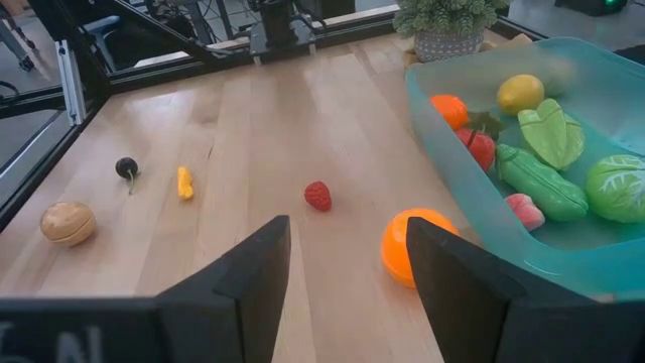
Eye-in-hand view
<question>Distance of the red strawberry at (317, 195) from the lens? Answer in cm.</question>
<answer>30.3 cm</answer>
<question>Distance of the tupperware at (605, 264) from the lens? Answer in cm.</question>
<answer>17.6 cm</answer>
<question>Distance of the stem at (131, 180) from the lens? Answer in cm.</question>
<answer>39.4 cm</answer>
